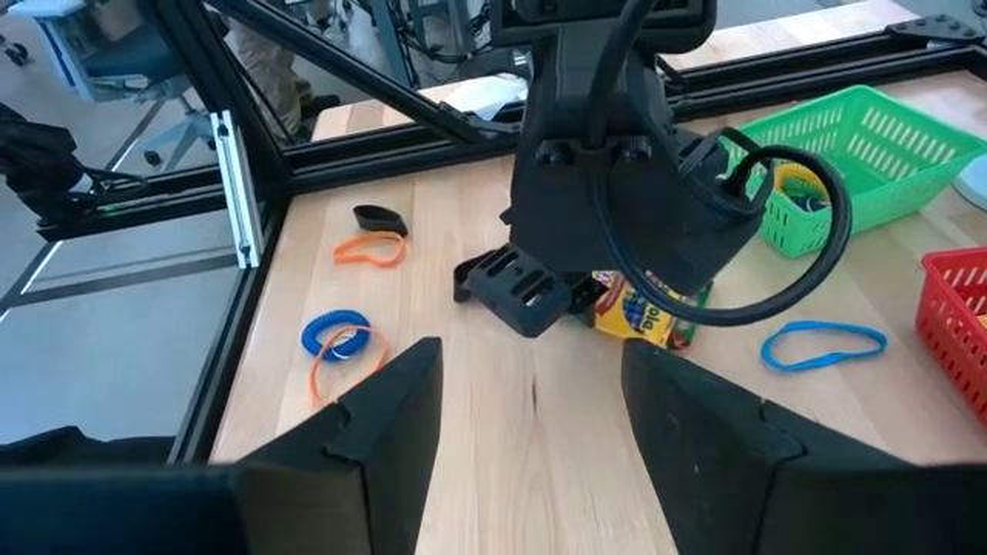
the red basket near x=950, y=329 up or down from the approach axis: down
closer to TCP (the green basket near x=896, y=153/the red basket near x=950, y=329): the red basket
